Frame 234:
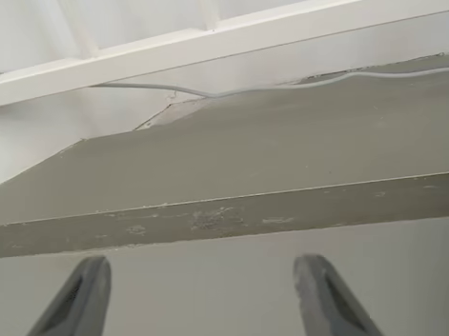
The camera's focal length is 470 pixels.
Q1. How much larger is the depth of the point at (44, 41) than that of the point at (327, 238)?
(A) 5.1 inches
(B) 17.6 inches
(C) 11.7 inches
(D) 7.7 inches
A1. D

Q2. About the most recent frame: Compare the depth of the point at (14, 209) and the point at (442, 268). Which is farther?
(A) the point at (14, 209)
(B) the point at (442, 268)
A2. A

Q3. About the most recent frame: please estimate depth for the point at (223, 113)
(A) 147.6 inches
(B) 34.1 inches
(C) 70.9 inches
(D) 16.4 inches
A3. B

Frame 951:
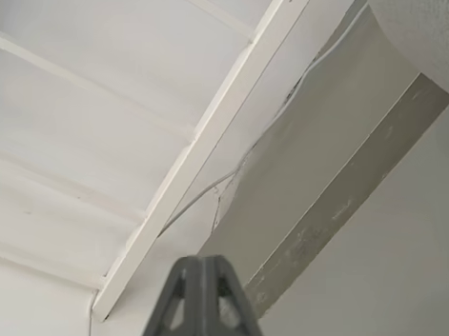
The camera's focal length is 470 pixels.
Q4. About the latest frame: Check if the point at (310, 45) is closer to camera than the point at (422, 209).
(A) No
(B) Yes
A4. A

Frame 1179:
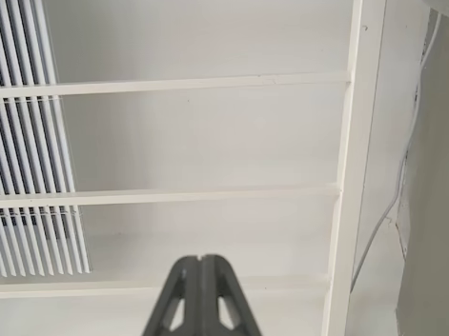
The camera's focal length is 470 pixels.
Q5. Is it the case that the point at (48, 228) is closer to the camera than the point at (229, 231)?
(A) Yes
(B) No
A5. A

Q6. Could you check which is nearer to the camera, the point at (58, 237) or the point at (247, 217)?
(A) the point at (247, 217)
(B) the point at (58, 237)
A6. B

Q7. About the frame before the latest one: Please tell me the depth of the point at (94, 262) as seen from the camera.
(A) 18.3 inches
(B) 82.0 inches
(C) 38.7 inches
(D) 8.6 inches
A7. C

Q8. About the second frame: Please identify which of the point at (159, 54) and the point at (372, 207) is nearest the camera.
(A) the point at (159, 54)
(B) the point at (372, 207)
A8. B

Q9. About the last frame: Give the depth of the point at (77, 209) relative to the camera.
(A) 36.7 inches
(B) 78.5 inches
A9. A

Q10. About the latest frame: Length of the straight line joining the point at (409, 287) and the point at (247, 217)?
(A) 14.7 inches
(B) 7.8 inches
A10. A

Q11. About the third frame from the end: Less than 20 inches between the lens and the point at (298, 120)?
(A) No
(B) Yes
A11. A

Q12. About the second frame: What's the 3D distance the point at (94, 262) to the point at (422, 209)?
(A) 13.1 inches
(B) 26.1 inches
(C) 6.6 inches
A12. B

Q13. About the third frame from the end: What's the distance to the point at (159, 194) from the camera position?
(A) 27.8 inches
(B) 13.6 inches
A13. A

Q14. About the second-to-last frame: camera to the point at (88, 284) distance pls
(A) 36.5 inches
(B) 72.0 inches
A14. A

